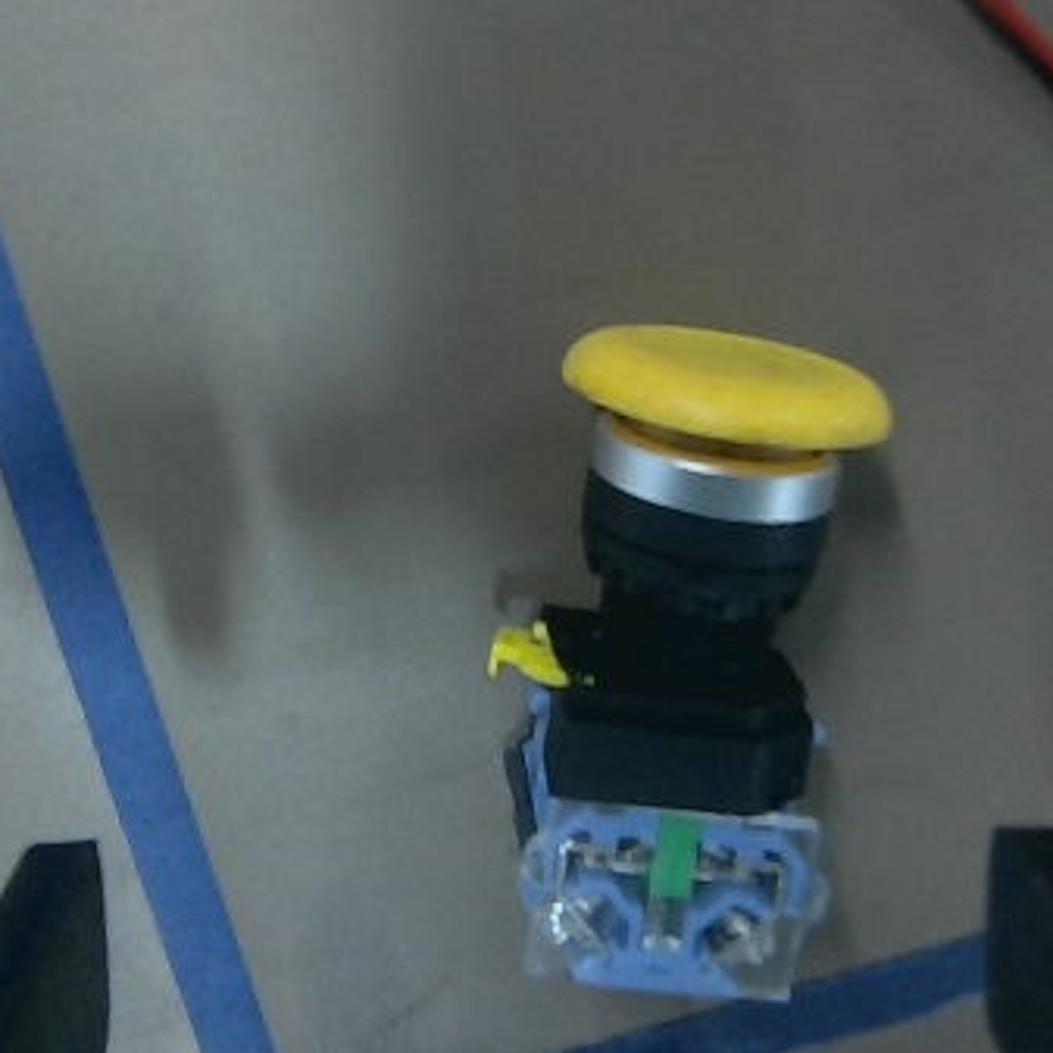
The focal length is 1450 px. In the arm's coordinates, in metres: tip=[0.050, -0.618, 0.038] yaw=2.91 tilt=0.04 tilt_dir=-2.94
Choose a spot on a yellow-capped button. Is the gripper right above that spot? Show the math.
Yellow-capped button: pixel (701, 382)
Going straight down, the gripper lands at: (517, 798)
Offset right in the image ≈ 0.020 m
Offset up in the image ≈ 0.053 m
Image right, in the arm's axes = (cos(yaw), sin(yaw)) = (cos(2.91), sin(2.91)) = (-0.973, 0.230)
Image up, in the arm's axes = (-sin(yaw), cos(yaw)) = (-0.230, -0.973)
Move = offset right × image right + offset up × image up = 0.020 × (-0.973, 0.230) + 0.053 × (-0.230, -0.973) = (-0.032, -0.047) m
Goal = tip + move = (0.050, -0.618) + (-0.032, -0.047) = (0.018, -0.665) m
Length of the move = √((-0.032)² + (-0.047)²) = 0.057 m
Lined up (within 0.02 m)? 0.057 ≥ 0.02, so no
